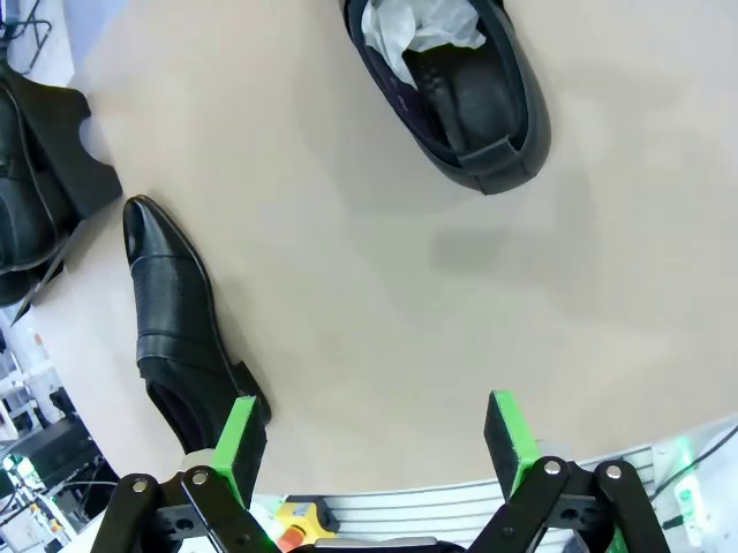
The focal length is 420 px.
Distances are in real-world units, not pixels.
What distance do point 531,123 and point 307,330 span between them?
0.25 metres

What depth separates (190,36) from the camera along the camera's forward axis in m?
0.32

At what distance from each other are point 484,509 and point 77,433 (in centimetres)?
269.6

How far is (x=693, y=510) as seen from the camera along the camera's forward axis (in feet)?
1.08

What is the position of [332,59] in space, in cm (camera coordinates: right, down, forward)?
(-2.7, -16.7, 27.9)

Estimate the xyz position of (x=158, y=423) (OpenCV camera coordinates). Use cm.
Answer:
(-30.0, 19.8, 52.2)

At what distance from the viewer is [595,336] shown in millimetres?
268

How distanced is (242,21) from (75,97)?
9.93 inches

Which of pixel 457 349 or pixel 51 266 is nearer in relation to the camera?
pixel 457 349

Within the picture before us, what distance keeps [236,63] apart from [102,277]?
33.9cm

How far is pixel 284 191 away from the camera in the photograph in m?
0.33

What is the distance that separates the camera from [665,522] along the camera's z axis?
36.5 centimetres

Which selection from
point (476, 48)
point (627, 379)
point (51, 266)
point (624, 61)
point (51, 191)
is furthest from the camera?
point (51, 266)

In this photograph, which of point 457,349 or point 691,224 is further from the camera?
point 457,349

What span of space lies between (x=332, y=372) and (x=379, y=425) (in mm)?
65

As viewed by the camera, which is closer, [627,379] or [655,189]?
[655,189]

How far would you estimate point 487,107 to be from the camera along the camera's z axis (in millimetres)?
188

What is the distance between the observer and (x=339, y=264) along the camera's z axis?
1.083ft

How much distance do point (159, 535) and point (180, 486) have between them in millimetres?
15

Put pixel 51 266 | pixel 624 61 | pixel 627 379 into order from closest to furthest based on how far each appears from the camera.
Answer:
pixel 624 61, pixel 627 379, pixel 51 266

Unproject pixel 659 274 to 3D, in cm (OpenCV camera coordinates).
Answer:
(19.8, -0.7, 23.8)

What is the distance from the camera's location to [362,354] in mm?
348

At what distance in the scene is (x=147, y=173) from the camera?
15.12 inches
